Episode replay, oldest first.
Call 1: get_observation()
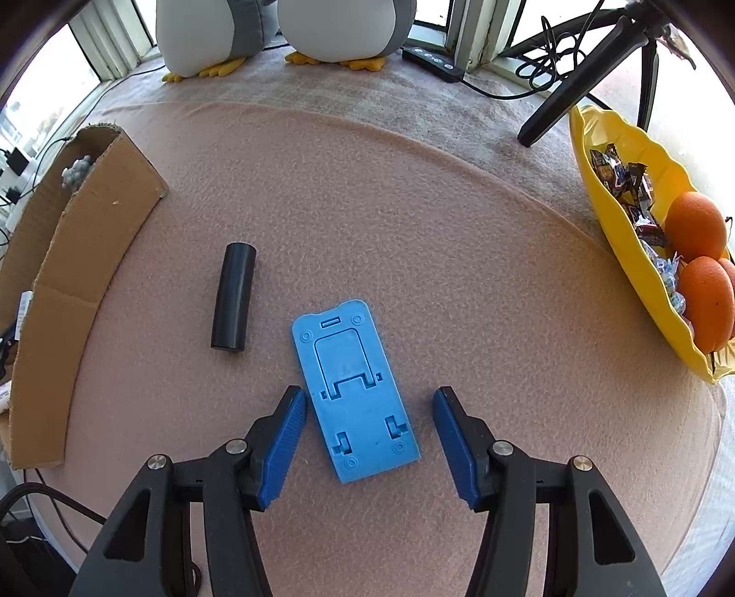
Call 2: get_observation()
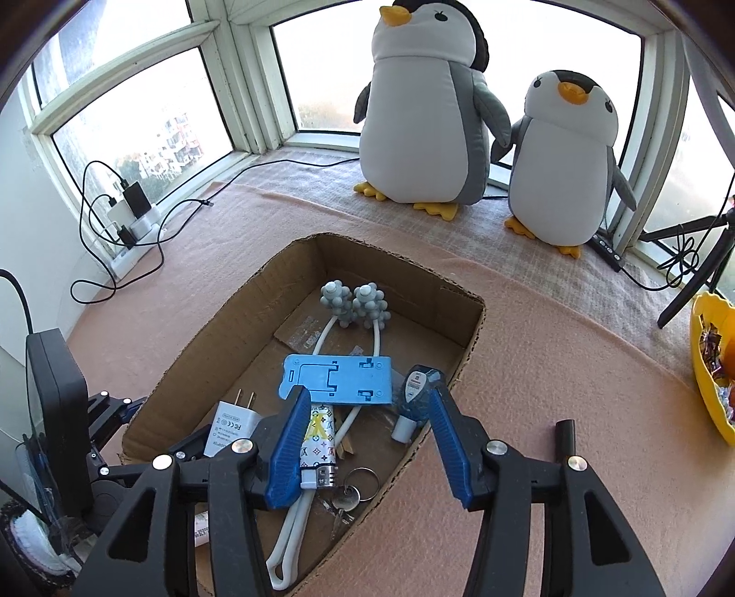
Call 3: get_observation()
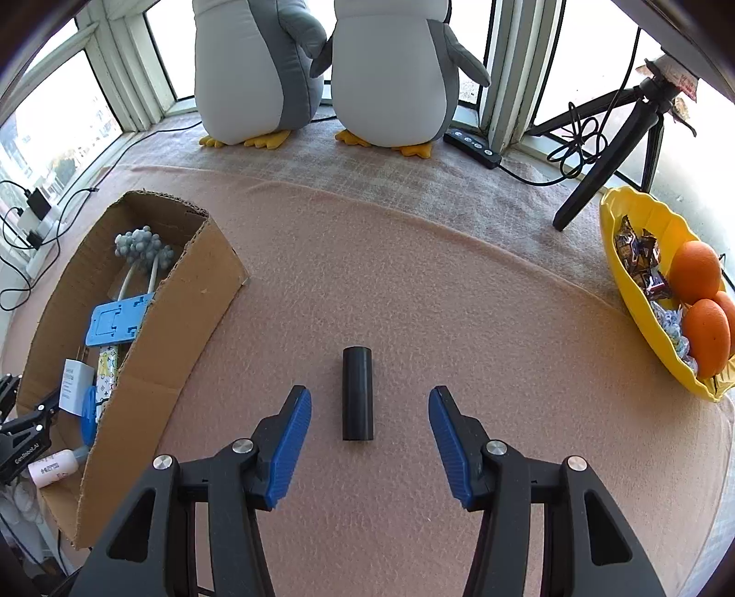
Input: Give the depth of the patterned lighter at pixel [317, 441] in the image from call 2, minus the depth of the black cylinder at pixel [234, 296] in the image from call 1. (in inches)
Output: 1.9 inches
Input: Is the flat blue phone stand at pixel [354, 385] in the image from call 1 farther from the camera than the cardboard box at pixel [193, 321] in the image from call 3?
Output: no
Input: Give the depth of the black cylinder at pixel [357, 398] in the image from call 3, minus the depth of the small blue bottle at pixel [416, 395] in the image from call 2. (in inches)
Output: -1.5 inches
